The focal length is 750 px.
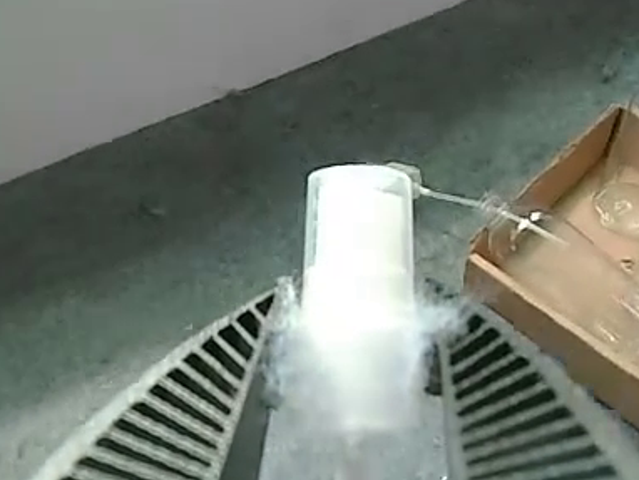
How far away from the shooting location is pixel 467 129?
0.518 m

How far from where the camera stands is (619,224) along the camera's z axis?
46.6 centimetres

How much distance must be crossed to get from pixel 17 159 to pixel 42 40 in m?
0.086

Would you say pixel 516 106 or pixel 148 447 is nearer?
pixel 148 447

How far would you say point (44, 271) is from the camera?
0.452m

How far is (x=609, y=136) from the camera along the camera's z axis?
1.591 feet

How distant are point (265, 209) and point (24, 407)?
0.580 ft

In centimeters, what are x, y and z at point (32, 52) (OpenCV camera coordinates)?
(-16.3, -10.7, 42.7)

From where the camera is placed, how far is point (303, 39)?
52.9 centimetres

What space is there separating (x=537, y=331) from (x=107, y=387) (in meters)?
0.229

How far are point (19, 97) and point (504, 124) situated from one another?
315mm

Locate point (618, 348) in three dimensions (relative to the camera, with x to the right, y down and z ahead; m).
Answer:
(0.163, 0.059, 0.416)

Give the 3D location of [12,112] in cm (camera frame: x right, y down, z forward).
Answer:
(-18.3, -7.6, 45.0)

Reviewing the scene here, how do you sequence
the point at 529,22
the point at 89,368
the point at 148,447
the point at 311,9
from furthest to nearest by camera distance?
the point at 529,22, the point at 311,9, the point at 89,368, the point at 148,447

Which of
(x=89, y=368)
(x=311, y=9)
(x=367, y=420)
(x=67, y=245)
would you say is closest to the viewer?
(x=367, y=420)

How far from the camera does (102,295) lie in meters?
0.442

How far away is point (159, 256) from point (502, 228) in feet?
0.674

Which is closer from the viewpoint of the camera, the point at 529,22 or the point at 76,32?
the point at 76,32

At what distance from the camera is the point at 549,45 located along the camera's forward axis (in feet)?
1.862

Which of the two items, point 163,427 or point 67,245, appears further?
point 67,245

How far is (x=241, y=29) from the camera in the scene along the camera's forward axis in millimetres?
494

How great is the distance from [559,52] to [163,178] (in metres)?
0.310

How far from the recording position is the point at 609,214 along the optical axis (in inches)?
18.52
